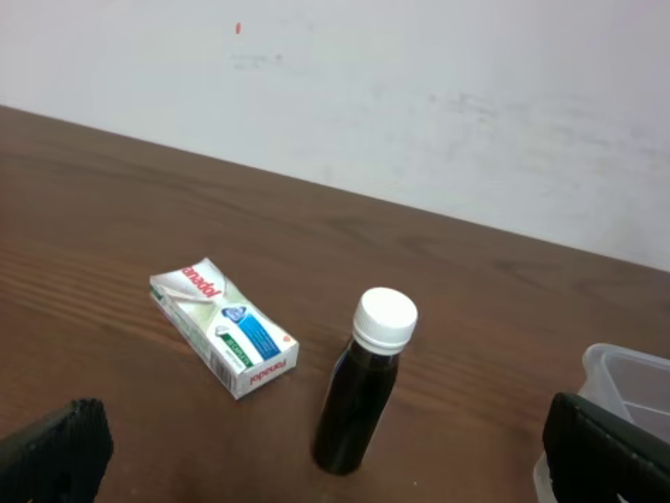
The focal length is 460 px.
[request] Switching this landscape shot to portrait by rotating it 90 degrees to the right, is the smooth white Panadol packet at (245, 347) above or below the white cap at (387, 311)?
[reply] above
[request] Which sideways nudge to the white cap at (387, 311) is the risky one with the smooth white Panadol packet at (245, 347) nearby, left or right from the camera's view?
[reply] left
